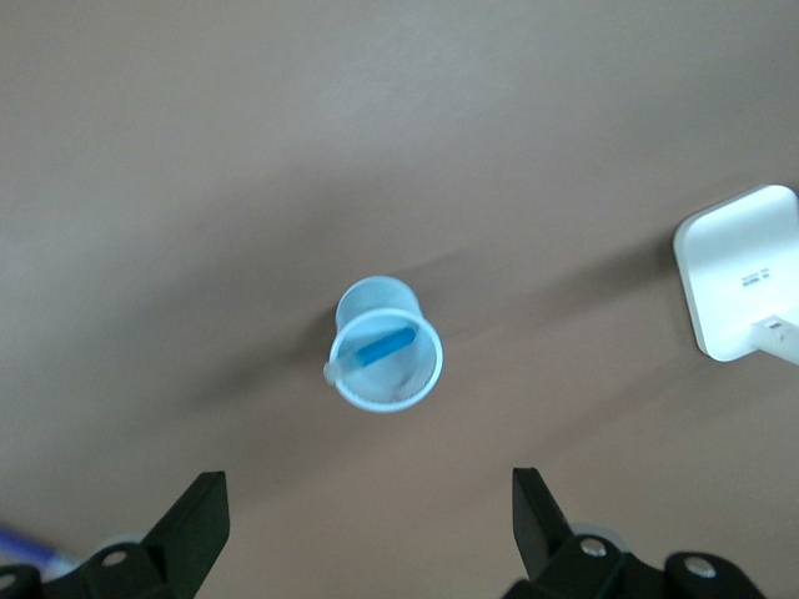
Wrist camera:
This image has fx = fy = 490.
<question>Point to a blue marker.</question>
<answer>372,350</answer>
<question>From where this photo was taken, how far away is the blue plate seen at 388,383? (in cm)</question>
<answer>Not in frame.</answer>
